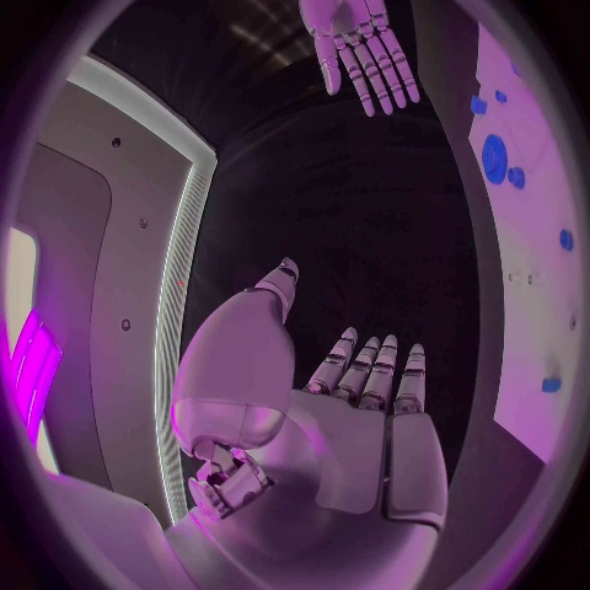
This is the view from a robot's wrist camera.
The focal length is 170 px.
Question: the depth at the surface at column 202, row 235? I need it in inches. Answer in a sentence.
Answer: Seen from the camera, the surface at column 202, row 235 lies at a depth of 45.2 in.

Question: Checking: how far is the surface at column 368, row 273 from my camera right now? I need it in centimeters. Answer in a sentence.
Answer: In this image, the depth of the surface at column 368, row 273 is roughly 52.0 cm.

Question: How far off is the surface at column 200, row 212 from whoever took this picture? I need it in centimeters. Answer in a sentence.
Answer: In this image, the depth of the surface at column 200, row 212 is roughly 122.0 cm.

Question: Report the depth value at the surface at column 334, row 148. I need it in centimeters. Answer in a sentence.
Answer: The range from the camera to the surface at column 334, row 148 is 65.0 cm.

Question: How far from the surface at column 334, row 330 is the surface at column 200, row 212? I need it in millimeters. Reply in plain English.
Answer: Straight-line distance, the surface at column 200, row 212 to the surface at column 334, row 330: 1346 mm.

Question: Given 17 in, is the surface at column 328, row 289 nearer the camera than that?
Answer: no

